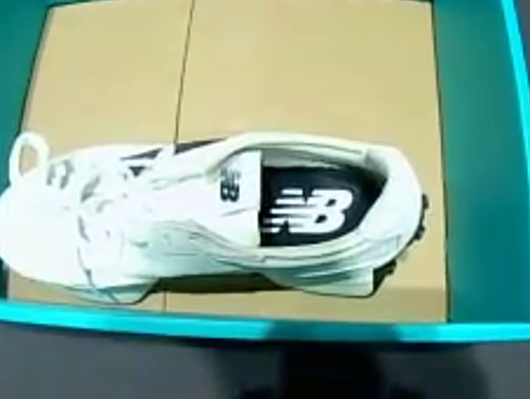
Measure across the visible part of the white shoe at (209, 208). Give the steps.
Real span ~ 7.5 cm
Opposite edges: (209, 141), (209, 278)
Span in the image = 278 - 141 = 137 px
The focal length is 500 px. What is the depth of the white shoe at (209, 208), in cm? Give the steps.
Distance from the camera = focal length * real span / span in the image = 500 * 7.5 / 137 = 27.4 cm
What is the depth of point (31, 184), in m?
0.288
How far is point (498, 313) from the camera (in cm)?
27.6
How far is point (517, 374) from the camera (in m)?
0.368
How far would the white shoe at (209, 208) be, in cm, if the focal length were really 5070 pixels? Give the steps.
Distance from the camera = focal length * real span / span in the image = 5070 * 7.5 / 137 = 277.6 cm
